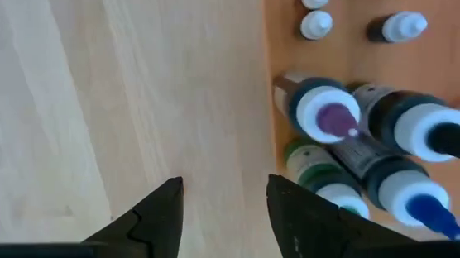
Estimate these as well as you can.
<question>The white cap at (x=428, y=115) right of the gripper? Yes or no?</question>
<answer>Yes</answer>
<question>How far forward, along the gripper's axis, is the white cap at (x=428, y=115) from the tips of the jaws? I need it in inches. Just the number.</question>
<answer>1.3</answer>
